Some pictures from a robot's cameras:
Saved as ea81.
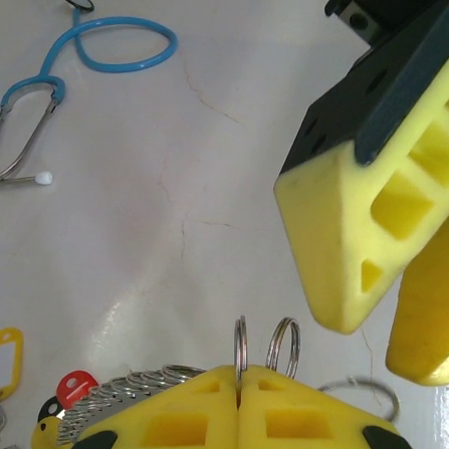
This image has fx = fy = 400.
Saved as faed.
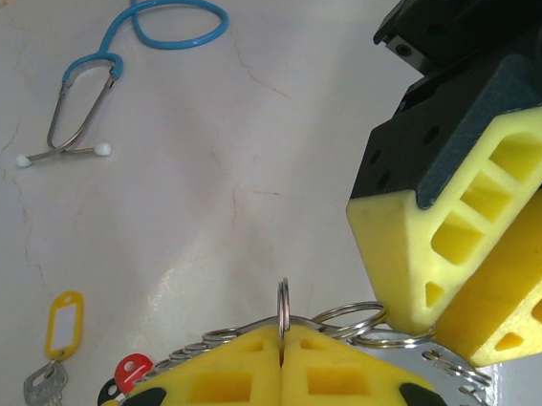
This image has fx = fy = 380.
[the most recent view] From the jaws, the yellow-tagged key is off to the left as seen in the photo.
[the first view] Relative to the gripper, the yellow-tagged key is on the left.
